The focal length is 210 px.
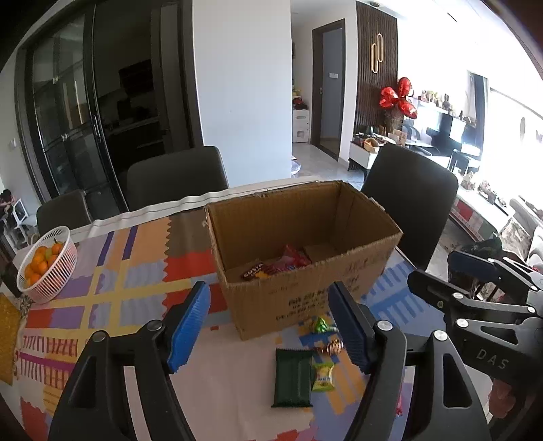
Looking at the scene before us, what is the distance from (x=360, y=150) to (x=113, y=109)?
3696 mm

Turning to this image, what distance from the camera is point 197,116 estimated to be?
42.26 inches

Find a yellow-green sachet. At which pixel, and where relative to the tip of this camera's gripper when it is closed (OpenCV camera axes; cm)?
(322, 376), offset (7.0, 15.7, 8.9)

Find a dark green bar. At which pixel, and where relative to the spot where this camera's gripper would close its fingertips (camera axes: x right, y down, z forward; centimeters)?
(292, 377), offset (3.1, 15.9, 9.5)

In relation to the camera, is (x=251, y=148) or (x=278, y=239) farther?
(x=251, y=148)

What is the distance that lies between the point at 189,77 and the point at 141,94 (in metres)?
2.391

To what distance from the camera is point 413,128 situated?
2.542 m

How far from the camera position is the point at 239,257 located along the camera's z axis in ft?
1.198

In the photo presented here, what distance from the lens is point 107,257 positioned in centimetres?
40.8

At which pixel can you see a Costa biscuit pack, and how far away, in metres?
[252,270], 0.355 metres

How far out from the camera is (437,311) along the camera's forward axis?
279 mm

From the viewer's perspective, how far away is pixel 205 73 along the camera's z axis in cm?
91.8

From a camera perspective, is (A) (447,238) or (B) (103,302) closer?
(B) (103,302)

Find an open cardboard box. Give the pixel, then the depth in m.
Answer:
(306, 298), 0.240 m

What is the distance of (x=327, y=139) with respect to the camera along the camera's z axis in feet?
10.830

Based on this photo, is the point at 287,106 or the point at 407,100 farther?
the point at 407,100

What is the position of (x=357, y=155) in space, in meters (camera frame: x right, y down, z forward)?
(1.036, -0.887, 2.189)

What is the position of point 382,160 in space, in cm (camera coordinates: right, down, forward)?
(45.5, -28.2, 71.4)

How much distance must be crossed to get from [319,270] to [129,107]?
3708mm

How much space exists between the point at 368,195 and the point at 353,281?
0.652m

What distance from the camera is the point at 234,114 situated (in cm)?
113.5
